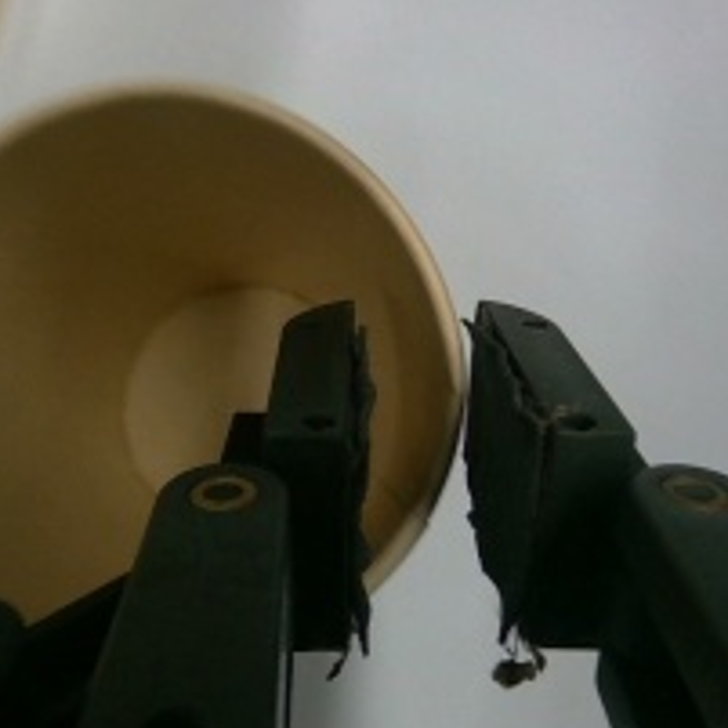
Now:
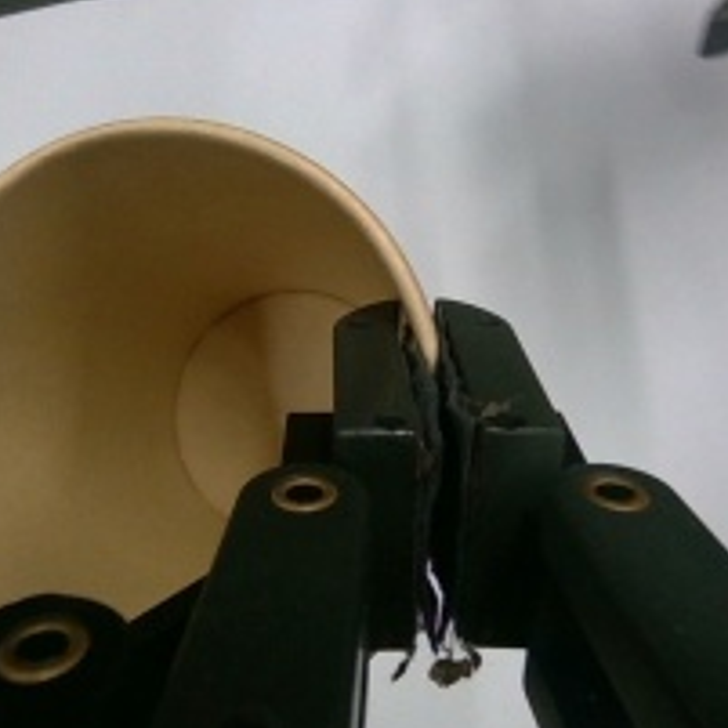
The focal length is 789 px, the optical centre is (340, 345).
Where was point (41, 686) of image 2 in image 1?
on the gripper
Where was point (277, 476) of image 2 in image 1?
on the gripper
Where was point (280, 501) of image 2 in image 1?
on the gripper
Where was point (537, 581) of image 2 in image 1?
on the gripper
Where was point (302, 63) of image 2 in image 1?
out of view
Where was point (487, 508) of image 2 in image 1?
on the gripper
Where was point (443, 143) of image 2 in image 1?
out of view
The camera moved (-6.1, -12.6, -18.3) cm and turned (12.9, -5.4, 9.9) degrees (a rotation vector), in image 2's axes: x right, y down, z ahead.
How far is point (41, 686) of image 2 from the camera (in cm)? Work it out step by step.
Match in image 1: it moves with the camera, so can't triangulate
Depth by eye: about 5.4 cm
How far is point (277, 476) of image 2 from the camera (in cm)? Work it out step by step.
Match in image 1: it moves with the camera, so can't triangulate
Depth by eye: about 7.5 cm
